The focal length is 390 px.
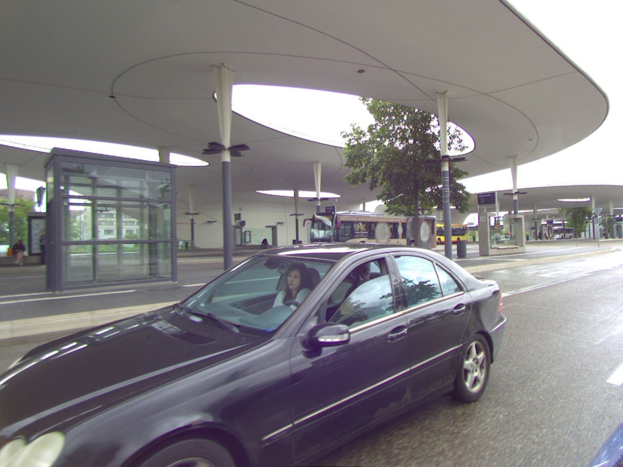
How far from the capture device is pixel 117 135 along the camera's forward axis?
2172cm

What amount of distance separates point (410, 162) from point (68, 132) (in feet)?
59.7

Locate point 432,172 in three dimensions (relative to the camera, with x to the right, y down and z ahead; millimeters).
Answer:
(6226, -2994, 19666)

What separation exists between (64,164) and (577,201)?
289 feet

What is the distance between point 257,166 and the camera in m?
31.0

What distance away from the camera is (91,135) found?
2160cm

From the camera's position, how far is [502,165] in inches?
1318

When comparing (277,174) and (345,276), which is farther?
(277,174)

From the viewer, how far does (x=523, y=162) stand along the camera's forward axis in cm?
3531

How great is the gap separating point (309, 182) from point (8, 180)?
24.1 meters

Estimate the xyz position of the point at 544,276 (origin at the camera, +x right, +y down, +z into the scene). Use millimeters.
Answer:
(7582, 1337, 12343)

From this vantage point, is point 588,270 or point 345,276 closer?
point 345,276

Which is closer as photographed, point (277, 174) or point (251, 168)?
point (251, 168)

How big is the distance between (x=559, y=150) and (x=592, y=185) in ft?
91.3

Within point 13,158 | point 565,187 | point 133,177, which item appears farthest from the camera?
point 565,187

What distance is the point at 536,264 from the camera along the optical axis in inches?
650

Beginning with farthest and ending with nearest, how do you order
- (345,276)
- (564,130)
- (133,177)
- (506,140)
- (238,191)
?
(238,191) → (506,140) → (564,130) → (133,177) → (345,276)

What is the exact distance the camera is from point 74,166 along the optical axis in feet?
36.2

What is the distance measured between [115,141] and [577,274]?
23809 millimetres

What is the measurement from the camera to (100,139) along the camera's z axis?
22601 millimetres

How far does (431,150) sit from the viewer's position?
69.9 ft

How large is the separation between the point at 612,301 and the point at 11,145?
103 feet

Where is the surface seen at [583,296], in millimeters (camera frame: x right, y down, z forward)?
(6240, 1394, 8655)
